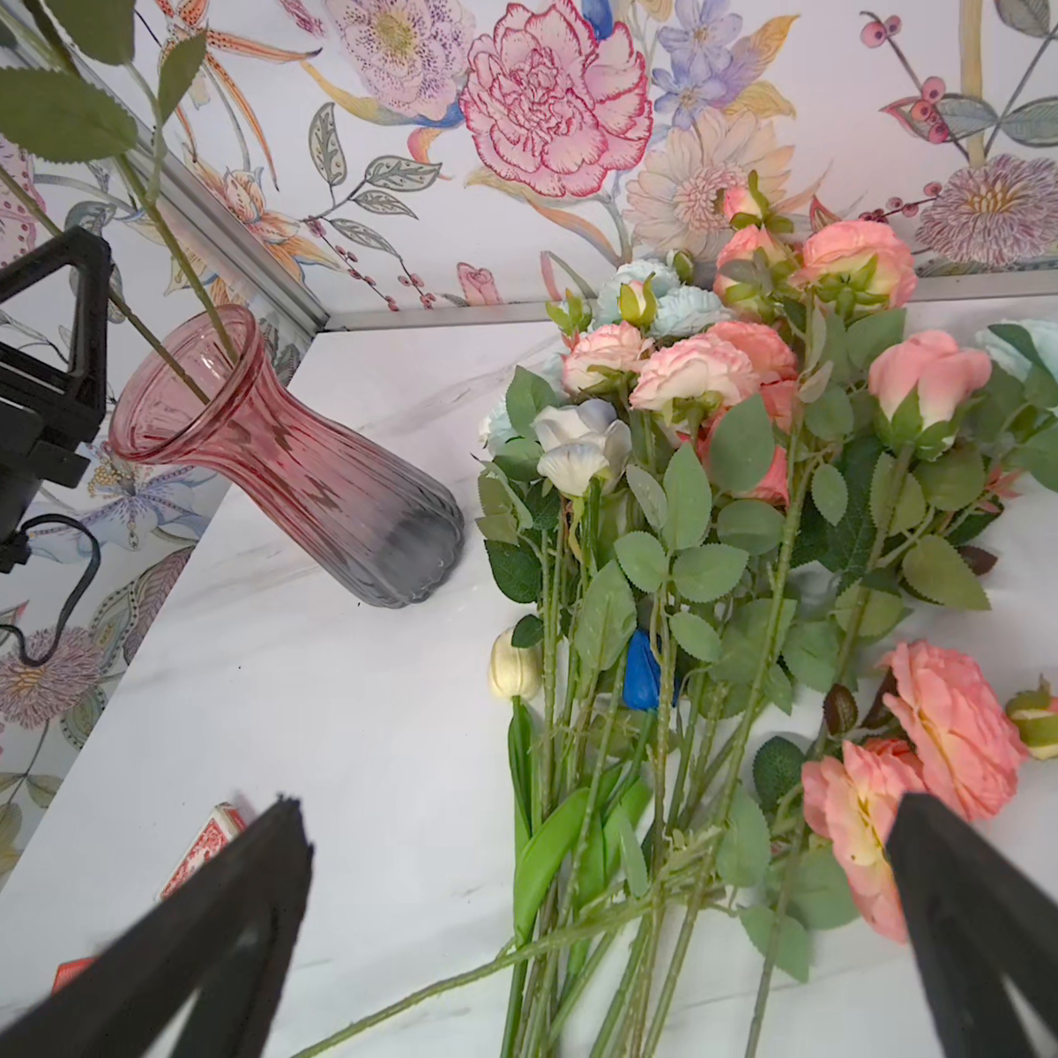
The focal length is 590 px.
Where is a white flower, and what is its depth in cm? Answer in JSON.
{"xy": [583, 435], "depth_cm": 35.4}
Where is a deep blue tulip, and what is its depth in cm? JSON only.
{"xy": [642, 689], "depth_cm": 33.1}
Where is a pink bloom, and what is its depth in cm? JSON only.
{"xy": [554, 97], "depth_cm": 41.6}
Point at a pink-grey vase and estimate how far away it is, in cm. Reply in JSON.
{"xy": [365, 512], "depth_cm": 39.2}
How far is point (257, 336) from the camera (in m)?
0.311
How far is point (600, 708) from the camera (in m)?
0.355
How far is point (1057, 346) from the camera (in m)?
0.296
